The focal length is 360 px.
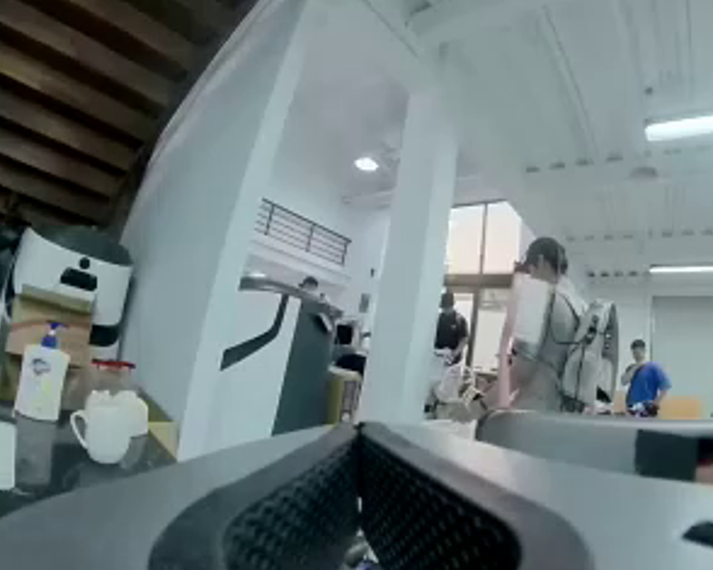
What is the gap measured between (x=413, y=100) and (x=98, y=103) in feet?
5.867

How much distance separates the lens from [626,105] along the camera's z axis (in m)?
1.897

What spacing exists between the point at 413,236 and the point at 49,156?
7.336 ft

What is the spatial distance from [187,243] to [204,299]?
371 mm

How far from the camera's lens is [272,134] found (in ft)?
4.212

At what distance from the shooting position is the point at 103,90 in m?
1.646

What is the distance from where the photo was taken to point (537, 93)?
2047 mm

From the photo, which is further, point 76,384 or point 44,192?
point 44,192

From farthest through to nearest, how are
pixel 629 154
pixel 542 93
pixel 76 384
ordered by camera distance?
pixel 629 154 > pixel 542 93 > pixel 76 384

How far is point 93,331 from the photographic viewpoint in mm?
1380

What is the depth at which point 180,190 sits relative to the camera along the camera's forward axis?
65.41 inches

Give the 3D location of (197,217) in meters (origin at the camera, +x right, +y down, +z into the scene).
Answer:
(-0.648, -0.271, 1.403)

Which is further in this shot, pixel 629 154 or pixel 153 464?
pixel 629 154

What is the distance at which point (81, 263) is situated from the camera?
1.337 meters

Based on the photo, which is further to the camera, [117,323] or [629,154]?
[629,154]

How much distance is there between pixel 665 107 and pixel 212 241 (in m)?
2.696

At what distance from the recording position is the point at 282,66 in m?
1.299

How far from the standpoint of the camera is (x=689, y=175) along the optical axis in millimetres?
2136

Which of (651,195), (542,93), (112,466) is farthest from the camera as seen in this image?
(651,195)

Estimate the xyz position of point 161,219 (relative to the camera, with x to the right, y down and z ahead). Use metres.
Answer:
(-1.020, -0.332, 1.758)

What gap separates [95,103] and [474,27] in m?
2.048

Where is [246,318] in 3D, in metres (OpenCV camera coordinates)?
(-0.466, 0.147, 1.514)

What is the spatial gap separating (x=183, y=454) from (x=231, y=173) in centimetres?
99.4
